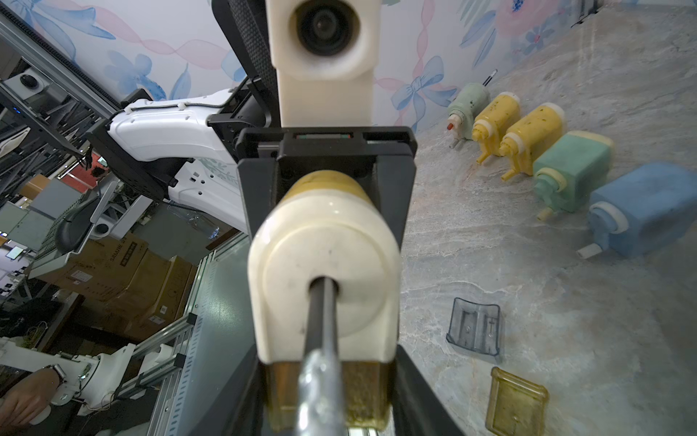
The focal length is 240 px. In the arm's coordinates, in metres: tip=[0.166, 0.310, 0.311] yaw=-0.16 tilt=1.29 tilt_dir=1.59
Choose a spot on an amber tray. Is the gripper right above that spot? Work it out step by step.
Amber tray: at (364, 392)
Spot straight below the gripper: (334, 357)
Gap right in the picture: about 0.014 m
Gap up in the picture: about -0.013 m
Picture right, in the arm's axes = (cos(yaw), sin(yaw)) = (cos(-0.16), sin(-0.16)) = (0.987, -0.159)
Picture up, in the arm's axes = (-sin(yaw), cos(yaw)) = (0.159, 0.987)
Move = gap right * picture right + gap up * picture up = 0.014 * (0.987, -0.159) + (-0.013) * (0.159, 0.987) = (0.012, -0.015) m
New position = tip + move = (0.166, 0.310) + (0.012, -0.015) = (0.178, 0.295) m
Distance to move = sqrt(0.012^2 + (-0.015)^2) = 0.019 m
Lined up (within 0.02 m)? 0.019 < 0.02, so yes
